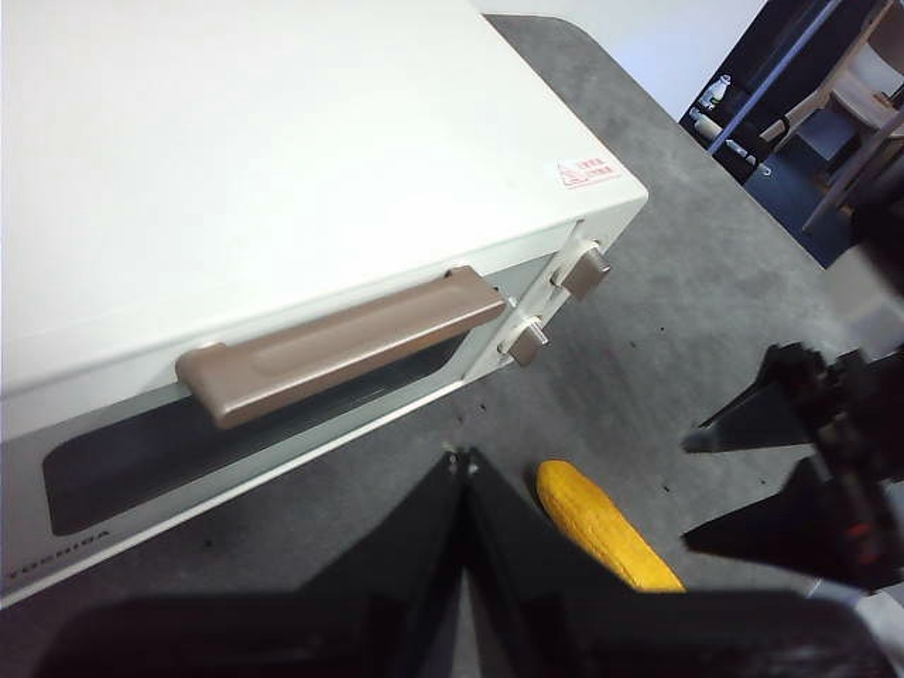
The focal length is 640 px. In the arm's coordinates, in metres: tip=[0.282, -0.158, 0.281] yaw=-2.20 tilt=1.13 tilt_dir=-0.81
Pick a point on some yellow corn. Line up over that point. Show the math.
Yellow corn: pixel (579, 507)
Going straight down, the gripper lands at: (376, 588)
Gap right in the image ~ 0.174 m
Gap up in the image ~ 0.139 m
Image right, in the arm's axes = (cos(yaw), sin(yaw)) = (cos(-2.20), sin(-2.20)) = (-0.589, -0.808)
Image up, in the arm's axes = (-sin(yaw), cos(yaw)) = (0.808, -0.589)
Move = gap right * image right + gap up * image up = 0.174 * (-0.589, -0.808) + 0.139 * (0.808, -0.589) = (0.010, -0.222) m
New position = tip + move = (0.282, -0.158) + (0.010, -0.222) = (0.292, -0.380) m
Distance to move = sqrt(0.010**2 + (-0.222)**2) = 0.222 m
Already lined up (within 0.02 m)? 0.222 >= 0.02, so no
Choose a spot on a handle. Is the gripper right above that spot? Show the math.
Handle: pixel (243, 382)
Going straight down, the gripper lands at: (376, 588)
Gap right in the image ~ -0.049 m
Gap up in the image ~ 0.062 m
Image right, in the arm's axes = (cos(yaw), sin(yaw)) = (cos(-2.20), sin(-2.20)) = (-0.589, -0.808)
Image up, in the arm's axes = (-sin(yaw), cos(yaw)) = (0.808, -0.589)
Move = gap right * image right + gap up * image up = -0.049 * (-0.589, -0.808) + 0.062 * (0.808, -0.589) = (0.079, 0.003) m
New position = tip + move = (0.282, -0.158) + (0.079, 0.003) = (0.361, -0.155) m
Distance to move = sqrt(0.079**2 + 0.003**2) = 0.079 m
Lined up (within 0.02 m)? 0.079 >= 0.02, so no
